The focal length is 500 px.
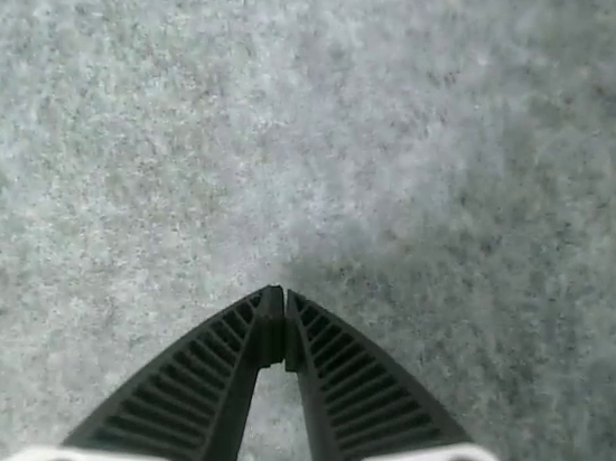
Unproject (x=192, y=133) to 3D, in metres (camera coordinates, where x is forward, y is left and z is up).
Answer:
(0.151, 0.035, 0.029)

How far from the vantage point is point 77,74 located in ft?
0.515

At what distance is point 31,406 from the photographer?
0.148m

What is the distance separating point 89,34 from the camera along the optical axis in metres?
0.158

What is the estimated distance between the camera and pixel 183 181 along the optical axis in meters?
0.150

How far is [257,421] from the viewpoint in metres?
0.138

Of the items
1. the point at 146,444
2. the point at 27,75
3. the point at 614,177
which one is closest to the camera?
the point at 146,444

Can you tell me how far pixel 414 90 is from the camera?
14.5cm

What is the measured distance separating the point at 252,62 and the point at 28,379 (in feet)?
0.373

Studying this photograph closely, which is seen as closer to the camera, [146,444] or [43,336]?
[146,444]

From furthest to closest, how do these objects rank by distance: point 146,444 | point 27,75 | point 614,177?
point 27,75, point 614,177, point 146,444

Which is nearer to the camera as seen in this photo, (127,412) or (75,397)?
(127,412)

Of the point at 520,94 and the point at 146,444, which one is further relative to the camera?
the point at 520,94

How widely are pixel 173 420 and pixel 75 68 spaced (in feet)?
0.392

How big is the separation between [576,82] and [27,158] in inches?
6.44

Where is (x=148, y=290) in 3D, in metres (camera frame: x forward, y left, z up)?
(0.148, 0.046, -0.017)

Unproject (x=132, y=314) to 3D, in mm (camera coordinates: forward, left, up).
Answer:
(148, 51, -24)

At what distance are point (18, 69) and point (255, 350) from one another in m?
0.120

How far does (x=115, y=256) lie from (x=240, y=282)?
3.8cm

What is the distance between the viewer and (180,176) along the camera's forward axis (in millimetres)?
150

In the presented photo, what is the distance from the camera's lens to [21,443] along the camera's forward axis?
0.146 metres

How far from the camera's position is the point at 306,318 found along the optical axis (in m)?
0.118

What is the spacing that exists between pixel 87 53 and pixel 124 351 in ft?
0.301
